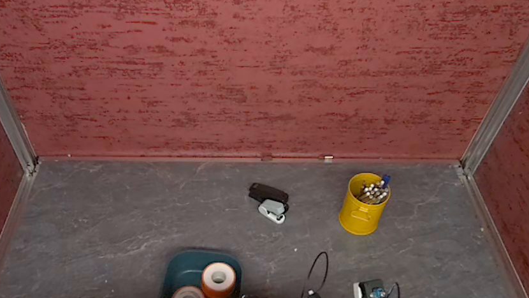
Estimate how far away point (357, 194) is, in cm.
100.8
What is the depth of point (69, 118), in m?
1.170
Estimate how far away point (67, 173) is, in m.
1.203
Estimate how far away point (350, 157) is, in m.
1.270
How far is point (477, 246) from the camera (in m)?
1.078
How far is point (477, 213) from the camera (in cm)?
116.6
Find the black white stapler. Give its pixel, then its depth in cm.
(273, 206), 109.3 cm
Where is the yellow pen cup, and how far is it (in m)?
(367, 194), 0.944 m
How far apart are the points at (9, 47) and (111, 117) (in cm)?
27.0
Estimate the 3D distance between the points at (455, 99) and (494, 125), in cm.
12.9
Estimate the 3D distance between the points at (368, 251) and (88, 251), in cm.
64.0
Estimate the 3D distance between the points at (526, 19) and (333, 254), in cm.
63.7
